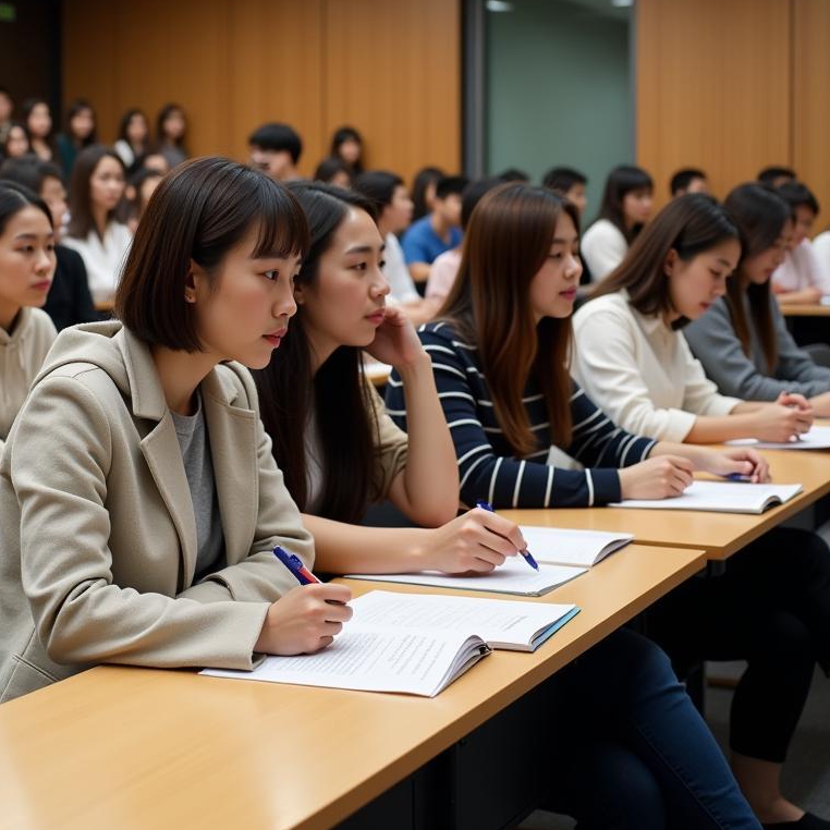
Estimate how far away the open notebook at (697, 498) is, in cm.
251.4
